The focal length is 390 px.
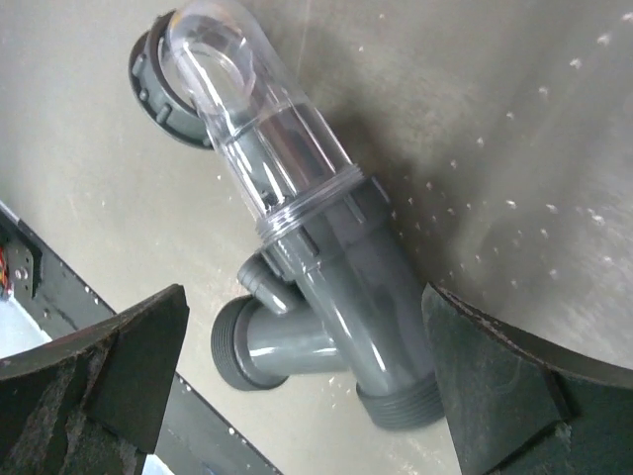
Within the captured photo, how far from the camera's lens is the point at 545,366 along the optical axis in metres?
0.08

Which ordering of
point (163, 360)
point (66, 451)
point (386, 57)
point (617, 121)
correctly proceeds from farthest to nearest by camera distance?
point (386, 57), point (617, 121), point (163, 360), point (66, 451)

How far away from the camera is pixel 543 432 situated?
7.3cm

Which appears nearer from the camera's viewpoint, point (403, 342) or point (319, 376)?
point (403, 342)

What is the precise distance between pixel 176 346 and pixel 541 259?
0.16 meters

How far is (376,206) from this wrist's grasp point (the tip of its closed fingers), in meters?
0.05

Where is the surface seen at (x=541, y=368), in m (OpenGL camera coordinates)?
(0.045, -0.026, -0.077)

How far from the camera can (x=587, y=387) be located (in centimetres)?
6.3

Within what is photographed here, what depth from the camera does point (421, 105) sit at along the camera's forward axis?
0.596ft

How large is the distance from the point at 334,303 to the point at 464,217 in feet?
0.25

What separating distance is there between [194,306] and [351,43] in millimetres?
222

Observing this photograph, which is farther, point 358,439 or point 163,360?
point 358,439

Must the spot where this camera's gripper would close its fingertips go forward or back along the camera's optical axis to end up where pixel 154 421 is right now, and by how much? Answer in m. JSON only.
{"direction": "back", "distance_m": 0.032}

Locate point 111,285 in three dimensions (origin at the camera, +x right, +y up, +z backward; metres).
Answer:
(-0.193, -0.042, -0.363)

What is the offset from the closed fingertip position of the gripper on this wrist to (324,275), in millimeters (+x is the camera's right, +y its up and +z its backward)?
(7, 6, -14)

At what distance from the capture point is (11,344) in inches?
20.74

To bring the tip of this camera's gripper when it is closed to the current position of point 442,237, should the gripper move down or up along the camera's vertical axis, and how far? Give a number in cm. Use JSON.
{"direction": "up", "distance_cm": 2.2}

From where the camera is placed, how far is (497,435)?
3.59 inches

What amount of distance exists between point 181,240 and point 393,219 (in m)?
0.17

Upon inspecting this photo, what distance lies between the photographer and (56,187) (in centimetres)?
36.6

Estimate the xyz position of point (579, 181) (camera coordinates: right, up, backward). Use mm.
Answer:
(108, 24, -158)

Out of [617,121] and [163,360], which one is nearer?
[163,360]

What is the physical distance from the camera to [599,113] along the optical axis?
0.15m

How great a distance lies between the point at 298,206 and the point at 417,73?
0.282 feet

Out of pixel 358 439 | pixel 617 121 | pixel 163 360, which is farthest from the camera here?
pixel 358 439

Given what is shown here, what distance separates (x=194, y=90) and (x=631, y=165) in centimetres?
18.1

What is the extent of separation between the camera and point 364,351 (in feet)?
0.55
